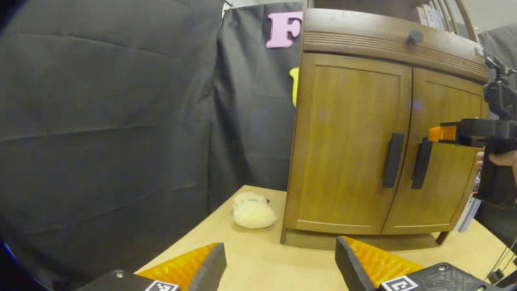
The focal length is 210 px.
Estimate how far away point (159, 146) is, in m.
0.958
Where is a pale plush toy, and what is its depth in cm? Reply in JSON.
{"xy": [254, 216], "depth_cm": 67.1}
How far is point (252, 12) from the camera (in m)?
1.331
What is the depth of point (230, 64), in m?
1.333
